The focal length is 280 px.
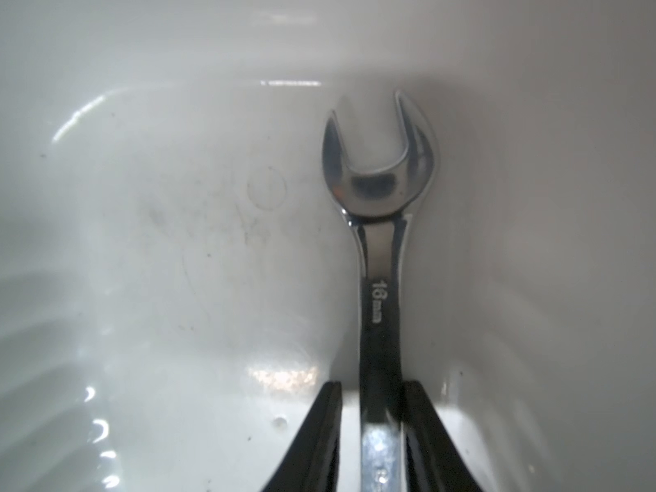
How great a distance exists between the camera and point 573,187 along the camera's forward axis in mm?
72

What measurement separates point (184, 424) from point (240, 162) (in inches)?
3.49

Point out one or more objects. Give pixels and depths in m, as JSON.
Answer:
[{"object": "silver wrench", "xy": [379, 238], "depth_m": 0.077}]

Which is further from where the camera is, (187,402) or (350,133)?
(187,402)

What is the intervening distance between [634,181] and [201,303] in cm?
13.3

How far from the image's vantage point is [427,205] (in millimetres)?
77

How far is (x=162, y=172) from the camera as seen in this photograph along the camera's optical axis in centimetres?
8.5

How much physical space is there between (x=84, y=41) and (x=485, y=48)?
0.341 ft

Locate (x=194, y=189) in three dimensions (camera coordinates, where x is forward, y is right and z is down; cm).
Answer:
(8.5, -3.8, -1.6)

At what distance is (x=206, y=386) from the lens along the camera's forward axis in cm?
10.0

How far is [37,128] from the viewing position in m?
0.085

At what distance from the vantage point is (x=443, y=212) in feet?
0.255

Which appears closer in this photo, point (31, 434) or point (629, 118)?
point (629, 118)

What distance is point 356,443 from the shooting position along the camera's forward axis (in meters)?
0.098

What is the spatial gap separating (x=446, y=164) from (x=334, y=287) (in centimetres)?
4.8

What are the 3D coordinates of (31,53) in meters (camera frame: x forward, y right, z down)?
(0.080, -0.077, -0.047)

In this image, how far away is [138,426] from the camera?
10.6 centimetres

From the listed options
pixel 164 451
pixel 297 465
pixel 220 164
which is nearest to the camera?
pixel 297 465
